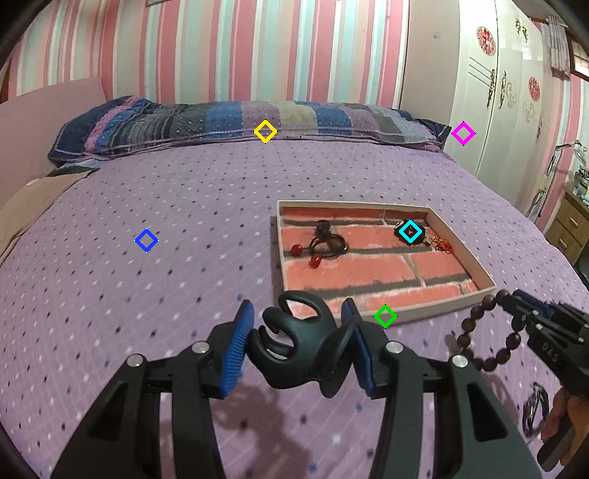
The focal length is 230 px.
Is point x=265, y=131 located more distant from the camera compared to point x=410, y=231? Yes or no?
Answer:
yes
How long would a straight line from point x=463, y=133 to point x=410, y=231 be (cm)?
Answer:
about 123.8 cm
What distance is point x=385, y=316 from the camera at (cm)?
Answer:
about 23.3 cm
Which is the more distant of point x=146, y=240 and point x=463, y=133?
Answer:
point x=463, y=133
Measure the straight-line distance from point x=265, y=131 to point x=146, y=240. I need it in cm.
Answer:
about 72.7 cm
